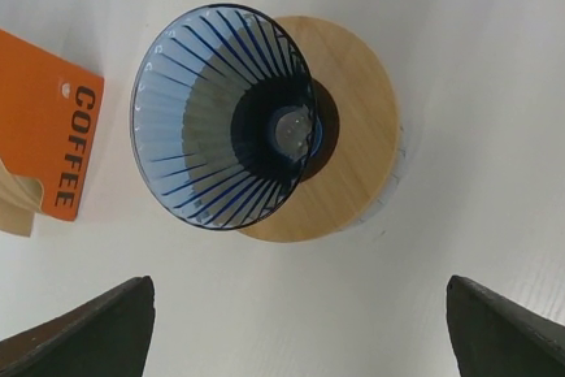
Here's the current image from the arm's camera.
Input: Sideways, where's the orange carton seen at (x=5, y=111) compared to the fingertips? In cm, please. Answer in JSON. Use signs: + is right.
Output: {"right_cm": -19.6}
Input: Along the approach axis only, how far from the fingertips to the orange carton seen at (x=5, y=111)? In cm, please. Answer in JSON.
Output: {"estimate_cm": 19.2}
